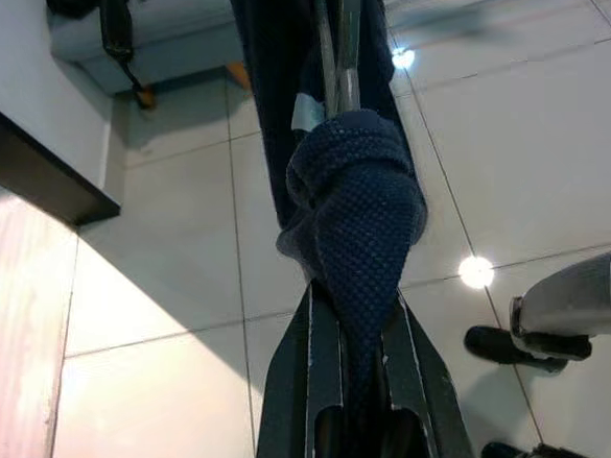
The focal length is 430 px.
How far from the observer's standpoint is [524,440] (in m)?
0.759

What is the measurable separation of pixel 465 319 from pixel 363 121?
0.878 meters

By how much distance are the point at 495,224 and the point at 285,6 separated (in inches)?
36.70

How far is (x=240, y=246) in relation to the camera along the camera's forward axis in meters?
1.055

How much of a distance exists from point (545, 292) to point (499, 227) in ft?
1.474

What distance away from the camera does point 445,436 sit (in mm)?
63

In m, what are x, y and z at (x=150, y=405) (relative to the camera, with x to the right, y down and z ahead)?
(-0.337, 0.385, 0.924)

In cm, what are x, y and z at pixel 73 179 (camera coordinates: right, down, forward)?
(-53.9, -11.4, 98.6)

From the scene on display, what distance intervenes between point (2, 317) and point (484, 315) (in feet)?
3.739

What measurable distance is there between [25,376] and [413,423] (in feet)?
3.878

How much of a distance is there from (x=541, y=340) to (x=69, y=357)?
99.0 cm

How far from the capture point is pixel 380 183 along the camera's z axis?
8.1 cm

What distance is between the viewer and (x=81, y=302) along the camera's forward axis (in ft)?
3.464

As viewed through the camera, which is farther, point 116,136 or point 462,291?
point 116,136

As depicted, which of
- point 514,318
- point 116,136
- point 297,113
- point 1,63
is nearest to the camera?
point 297,113

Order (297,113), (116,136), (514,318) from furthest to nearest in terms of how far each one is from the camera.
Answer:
(116,136) > (514,318) > (297,113)

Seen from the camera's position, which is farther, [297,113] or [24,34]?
[24,34]

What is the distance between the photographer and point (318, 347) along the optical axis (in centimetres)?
7.2

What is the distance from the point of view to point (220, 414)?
35.00 inches

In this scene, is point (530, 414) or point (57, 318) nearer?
point (530, 414)

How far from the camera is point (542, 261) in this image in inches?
35.41

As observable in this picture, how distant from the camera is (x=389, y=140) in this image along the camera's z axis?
3.45 inches

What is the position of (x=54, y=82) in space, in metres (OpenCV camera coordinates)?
(-0.596, -0.348, 1.006)
